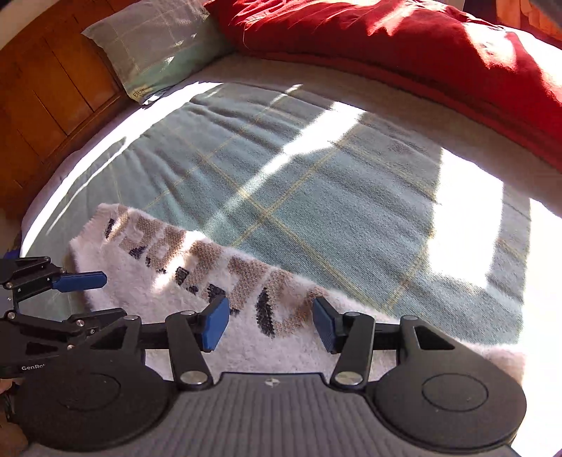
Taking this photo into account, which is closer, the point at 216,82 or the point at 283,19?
the point at 283,19

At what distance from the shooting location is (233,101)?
0.474m

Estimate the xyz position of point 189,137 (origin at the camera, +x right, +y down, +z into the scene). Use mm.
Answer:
(-148, -188, 434)

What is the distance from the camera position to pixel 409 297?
0.202 m

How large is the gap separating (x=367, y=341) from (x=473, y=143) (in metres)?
0.360

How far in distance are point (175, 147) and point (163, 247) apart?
229 millimetres

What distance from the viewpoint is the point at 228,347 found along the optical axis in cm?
20.6

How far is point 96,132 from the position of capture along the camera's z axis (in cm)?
70.1

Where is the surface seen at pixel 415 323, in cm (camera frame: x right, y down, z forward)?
(5.2, 2.9, 8.1)

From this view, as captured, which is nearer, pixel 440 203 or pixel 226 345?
pixel 226 345

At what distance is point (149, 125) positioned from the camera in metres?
0.544

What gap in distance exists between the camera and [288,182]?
0.309m

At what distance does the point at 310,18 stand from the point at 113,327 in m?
0.668

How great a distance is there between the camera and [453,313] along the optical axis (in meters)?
0.181

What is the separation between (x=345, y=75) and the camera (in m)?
0.432

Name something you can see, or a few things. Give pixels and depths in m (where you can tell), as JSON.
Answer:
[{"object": "grey-green checked pillow", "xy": [158, 46], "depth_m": 0.590}, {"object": "wooden headboard", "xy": [46, 105]}, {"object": "bed", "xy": [316, 210], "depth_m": 0.277}]

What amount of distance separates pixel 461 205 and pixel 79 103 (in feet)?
3.385

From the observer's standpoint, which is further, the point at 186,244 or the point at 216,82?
the point at 216,82
